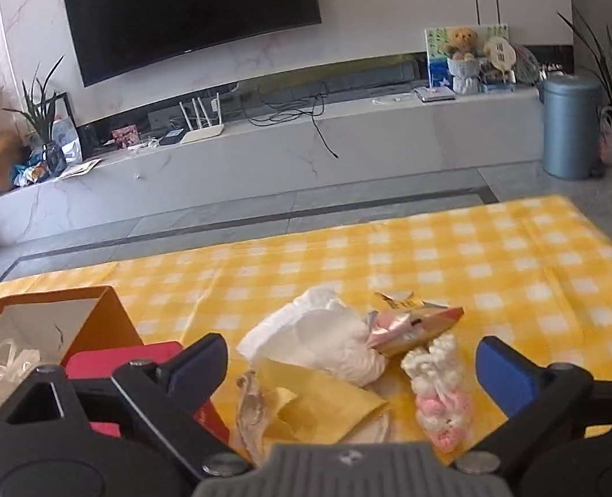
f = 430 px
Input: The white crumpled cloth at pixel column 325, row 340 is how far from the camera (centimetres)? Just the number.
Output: 37.8
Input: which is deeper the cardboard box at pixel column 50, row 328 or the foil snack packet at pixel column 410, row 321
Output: cardboard box
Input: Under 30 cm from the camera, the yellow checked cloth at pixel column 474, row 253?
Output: no
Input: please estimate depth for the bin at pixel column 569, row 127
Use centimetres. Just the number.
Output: 134.0
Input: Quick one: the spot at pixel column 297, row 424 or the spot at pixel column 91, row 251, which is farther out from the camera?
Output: spot at pixel column 91, row 251
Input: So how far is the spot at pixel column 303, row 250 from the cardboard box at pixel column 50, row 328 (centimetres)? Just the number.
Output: 36.5
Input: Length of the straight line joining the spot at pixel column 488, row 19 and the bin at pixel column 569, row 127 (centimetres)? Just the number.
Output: 62.2
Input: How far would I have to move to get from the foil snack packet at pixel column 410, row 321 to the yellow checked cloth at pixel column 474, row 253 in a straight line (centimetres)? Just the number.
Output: 22.2
